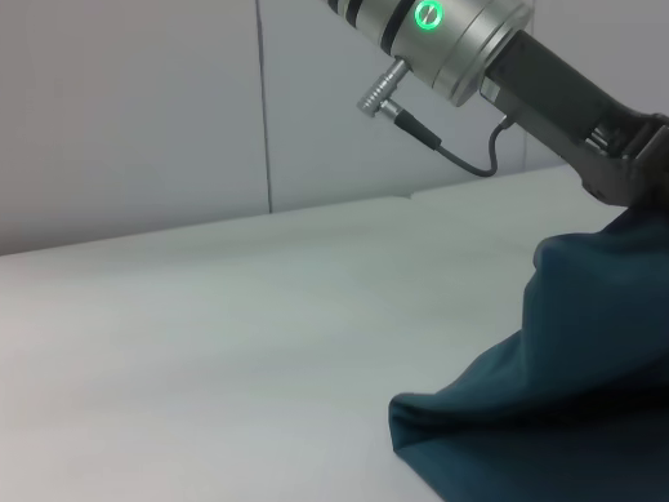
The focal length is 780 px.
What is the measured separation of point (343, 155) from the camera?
1.02 metres

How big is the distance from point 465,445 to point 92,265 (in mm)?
491

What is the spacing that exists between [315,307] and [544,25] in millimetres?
606

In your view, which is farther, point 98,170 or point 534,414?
point 98,170

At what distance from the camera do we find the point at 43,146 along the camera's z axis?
873 mm

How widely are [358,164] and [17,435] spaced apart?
0.61m

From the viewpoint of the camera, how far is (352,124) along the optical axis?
3.312 feet

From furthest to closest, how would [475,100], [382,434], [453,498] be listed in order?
[475,100] → [382,434] → [453,498]

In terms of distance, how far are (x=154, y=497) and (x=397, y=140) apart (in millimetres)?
683

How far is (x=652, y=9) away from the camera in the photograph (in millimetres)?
1128

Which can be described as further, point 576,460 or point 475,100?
point 475,100

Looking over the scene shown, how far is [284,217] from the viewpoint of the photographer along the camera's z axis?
3.169 ft

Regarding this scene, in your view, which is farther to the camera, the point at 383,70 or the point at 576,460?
the point at 383,70

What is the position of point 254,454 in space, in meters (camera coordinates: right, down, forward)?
(-0.049, 0.126, 0.487)

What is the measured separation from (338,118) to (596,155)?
567 mm

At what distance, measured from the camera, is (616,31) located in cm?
112.0

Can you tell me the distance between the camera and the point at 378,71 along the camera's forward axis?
39.32 inches

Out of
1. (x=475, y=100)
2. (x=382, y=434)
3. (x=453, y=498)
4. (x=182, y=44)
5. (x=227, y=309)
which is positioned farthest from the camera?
(x=475, y=100)

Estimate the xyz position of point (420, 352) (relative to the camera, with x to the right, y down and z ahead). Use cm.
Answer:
(6.7, 7.9, 60.4)

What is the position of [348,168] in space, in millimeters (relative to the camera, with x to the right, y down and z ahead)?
(19, -109, 1027)

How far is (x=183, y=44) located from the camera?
89.4cm

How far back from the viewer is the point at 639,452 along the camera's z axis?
0.47m

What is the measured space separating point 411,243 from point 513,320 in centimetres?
22.0
